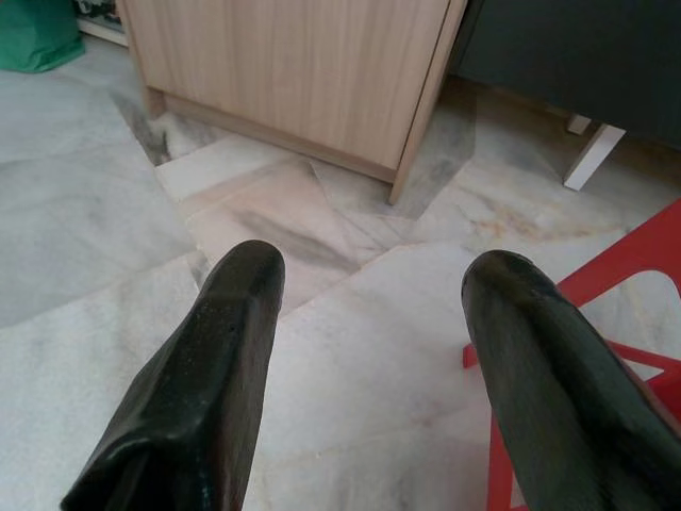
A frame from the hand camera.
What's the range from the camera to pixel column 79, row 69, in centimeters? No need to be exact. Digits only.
102
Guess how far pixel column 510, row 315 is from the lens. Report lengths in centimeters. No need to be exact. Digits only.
8
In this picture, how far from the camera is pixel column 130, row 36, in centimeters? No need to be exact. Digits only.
80
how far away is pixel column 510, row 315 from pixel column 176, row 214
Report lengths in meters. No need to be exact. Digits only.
0.81
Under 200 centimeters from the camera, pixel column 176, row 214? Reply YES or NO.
YES
